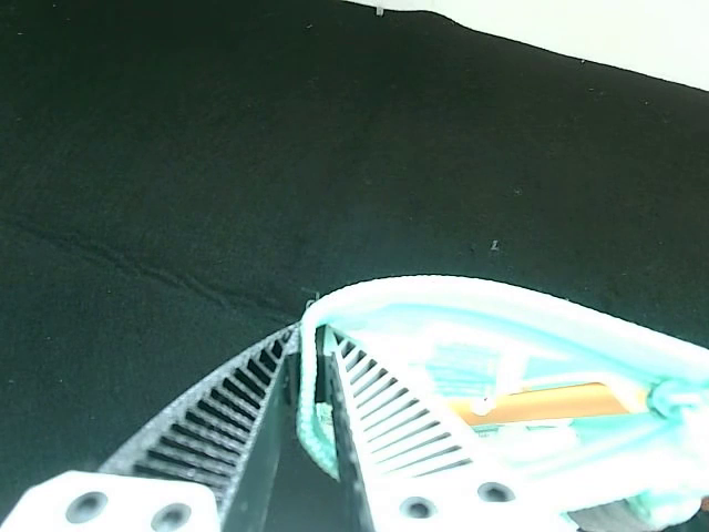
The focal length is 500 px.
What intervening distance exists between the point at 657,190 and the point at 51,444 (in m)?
0.397

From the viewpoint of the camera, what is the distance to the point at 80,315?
0.991ft

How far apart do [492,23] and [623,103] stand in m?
0.110

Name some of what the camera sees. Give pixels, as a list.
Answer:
- pouch (499, 334)
- single orange pencil (543, 402)

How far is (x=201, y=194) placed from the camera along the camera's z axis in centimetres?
32.6

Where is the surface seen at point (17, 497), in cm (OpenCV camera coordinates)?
(-18.2, 12.2, 27.0)

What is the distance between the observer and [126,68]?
0.357m

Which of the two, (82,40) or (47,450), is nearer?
(47,450)

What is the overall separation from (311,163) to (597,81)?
20.9cm

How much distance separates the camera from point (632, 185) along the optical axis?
32.7cm

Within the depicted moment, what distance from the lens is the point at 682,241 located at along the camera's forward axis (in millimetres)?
316

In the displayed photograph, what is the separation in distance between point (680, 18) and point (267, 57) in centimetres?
29.4

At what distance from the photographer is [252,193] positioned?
0.326 metres

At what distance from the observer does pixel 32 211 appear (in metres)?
0.325

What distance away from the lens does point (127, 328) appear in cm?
29.9

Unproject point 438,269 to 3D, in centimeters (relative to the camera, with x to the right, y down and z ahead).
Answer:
(5.3, -0.1, 31.4)
